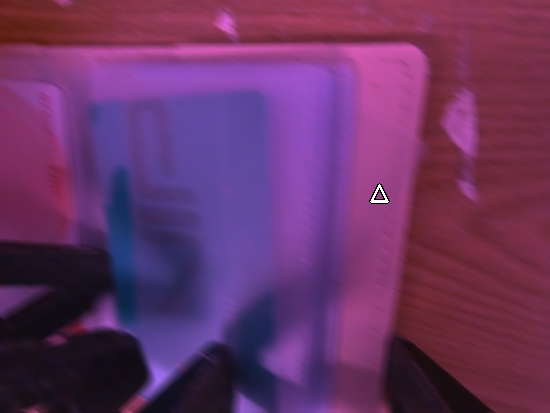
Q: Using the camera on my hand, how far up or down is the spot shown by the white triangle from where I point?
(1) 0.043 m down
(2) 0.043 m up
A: (2) 0.043 m up
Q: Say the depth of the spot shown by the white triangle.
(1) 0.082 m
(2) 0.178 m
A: (1) 0.082 m
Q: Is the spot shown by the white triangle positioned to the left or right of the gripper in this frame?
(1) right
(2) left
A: (1) right
